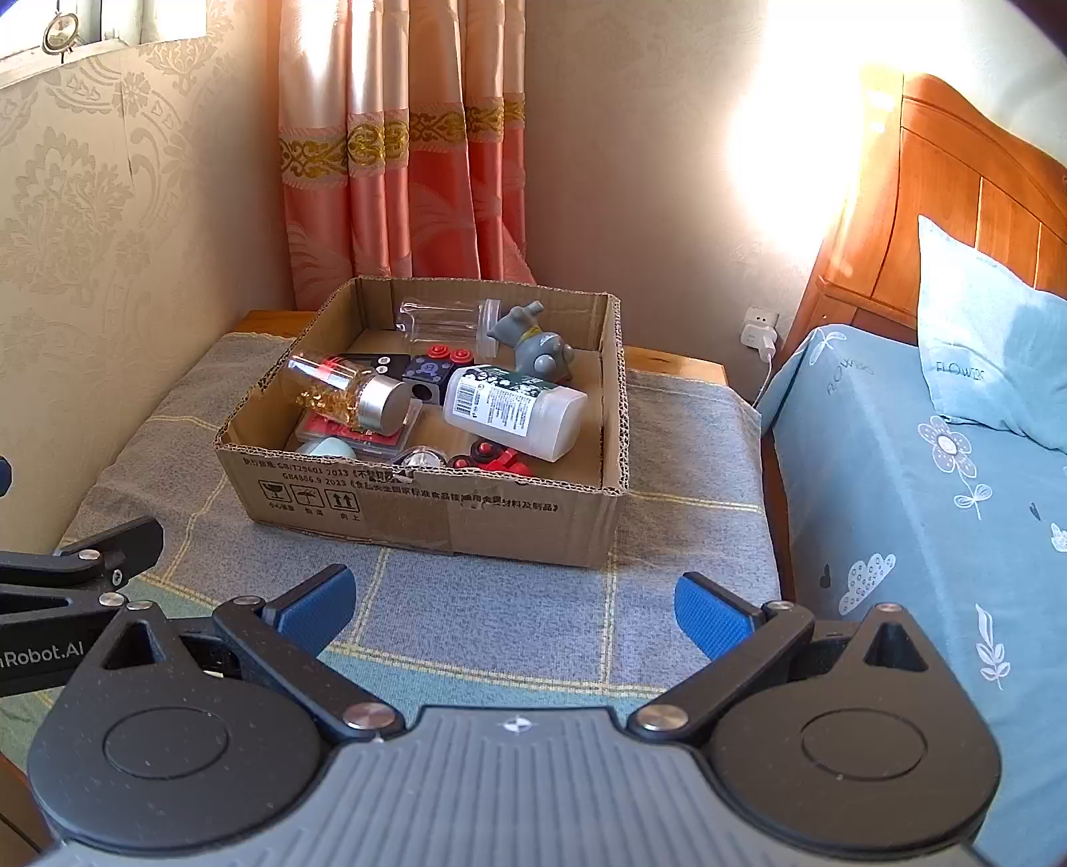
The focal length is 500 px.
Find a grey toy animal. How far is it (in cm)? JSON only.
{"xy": [542, 356], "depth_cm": 38.5}
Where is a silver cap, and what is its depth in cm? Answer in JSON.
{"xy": [383, 399], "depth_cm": 32.0}
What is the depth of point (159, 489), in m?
0.322
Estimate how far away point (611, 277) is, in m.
1.103
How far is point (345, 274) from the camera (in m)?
0.582
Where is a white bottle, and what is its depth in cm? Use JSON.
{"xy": [527, 413], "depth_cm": 31.0}
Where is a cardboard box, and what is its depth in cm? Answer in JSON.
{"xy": [561, 516], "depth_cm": 27.3}
